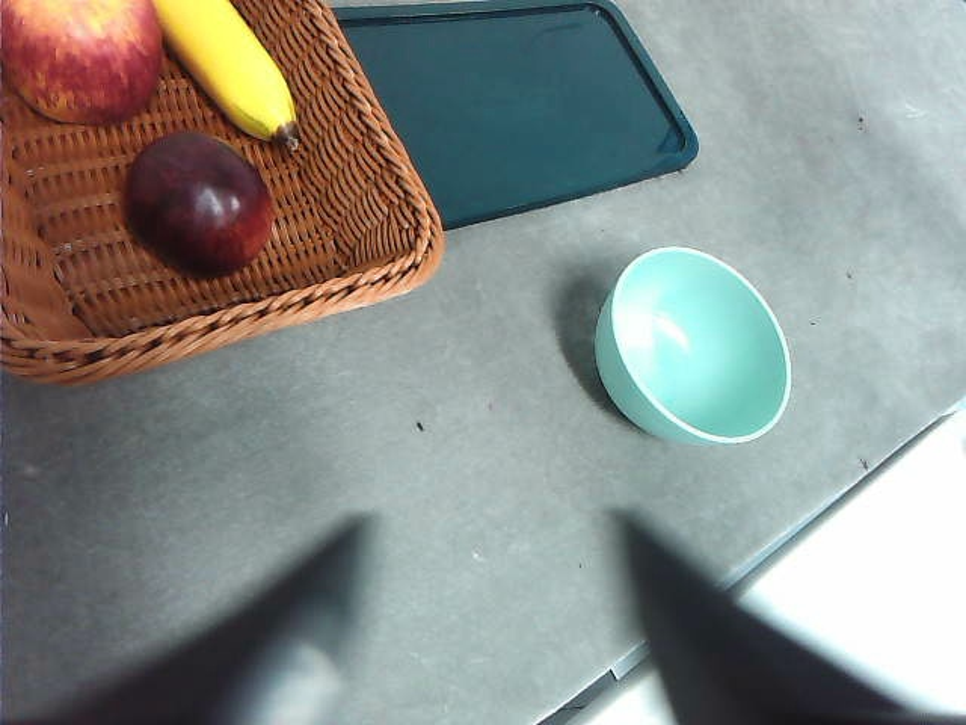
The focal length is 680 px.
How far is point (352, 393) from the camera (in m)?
0.352
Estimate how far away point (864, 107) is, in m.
0.666
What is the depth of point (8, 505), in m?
0.277
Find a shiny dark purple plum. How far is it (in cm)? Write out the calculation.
Pixel: (198, 201)
Edge pixels: (156, 254), (240, 154)
Apparent size = sqrt((240 - 156)^2 + (254 - 154)^2) = 131 px
Physical size ≈ 5.8 cm
Distance = focal length * physical size / apparent size = 680 * 5.8 / 131 = 30.1 cm
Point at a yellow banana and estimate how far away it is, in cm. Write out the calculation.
Pixel: (228, 62)
Edge pixels: (204, 89), (262, 46)
Apparent size = sqrt((262 - 204)^2 + (89 - 46)^2) = 72 px
Physical size ≈ 3.7 cm
Distance = focal length * physical size / apparent size = 680 * 3.7 / 72 = 34.9 cm
